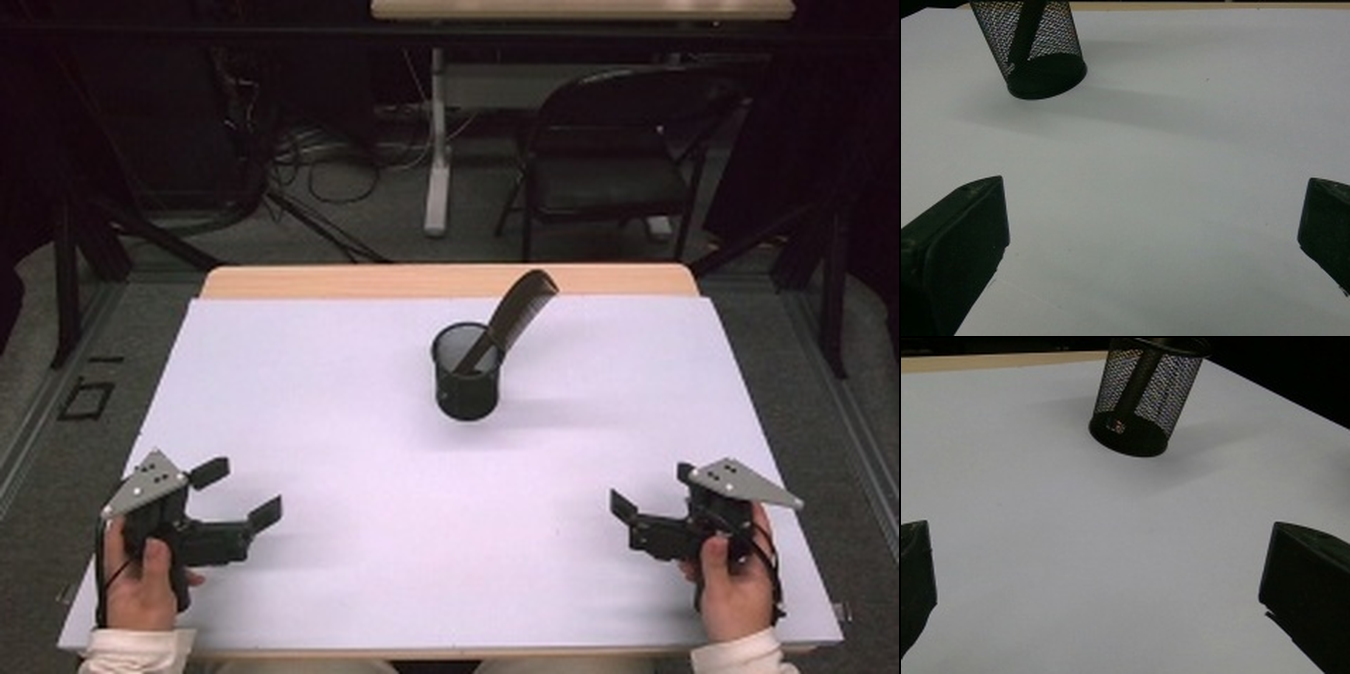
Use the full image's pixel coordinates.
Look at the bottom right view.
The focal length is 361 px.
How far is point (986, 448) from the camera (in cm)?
30.5
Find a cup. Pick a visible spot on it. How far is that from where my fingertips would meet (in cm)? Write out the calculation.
Where the fingertips would meet: pixel (1107, 543), depth: about 11.2 cm
Cup: pixel (1147, 390), depth: about 30.2 cm
Forward = object depth - fingertip depth = 30.2 - 11.2 = 19.0 cm
Right of the fingertips: about 5.1 cm
Down from the fingertips: about -12.6 cm
Total distance = sqrt(forward^2 + right^2 + down^2) = sqrt(19.0^2 + 5.1^2 + (-12.6)^2) = 23.4 cm
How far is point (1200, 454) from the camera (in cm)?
37.6
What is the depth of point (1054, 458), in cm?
31.5
